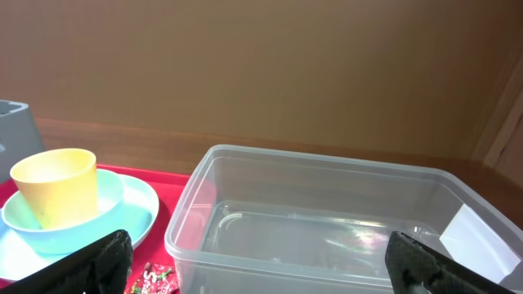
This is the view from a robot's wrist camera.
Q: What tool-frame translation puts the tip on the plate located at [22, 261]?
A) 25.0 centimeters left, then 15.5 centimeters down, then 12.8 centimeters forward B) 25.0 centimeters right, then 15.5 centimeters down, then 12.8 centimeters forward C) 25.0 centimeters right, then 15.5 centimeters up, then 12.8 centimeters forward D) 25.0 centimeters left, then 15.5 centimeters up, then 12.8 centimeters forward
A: A) 25.0 centimeters left, then 15.5 centimeters down, then 12.8 centimeters forward
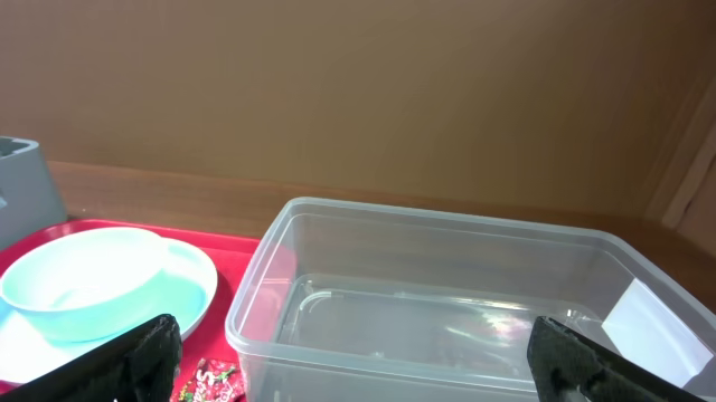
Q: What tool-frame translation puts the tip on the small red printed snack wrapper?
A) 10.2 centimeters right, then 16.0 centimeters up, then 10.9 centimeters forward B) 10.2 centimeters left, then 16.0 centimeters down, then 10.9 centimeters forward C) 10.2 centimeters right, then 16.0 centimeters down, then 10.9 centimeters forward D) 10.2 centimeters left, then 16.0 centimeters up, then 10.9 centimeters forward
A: B) 10.2 centimeters left, then 16.0 centimeters down, then 10.9 centimeters forward
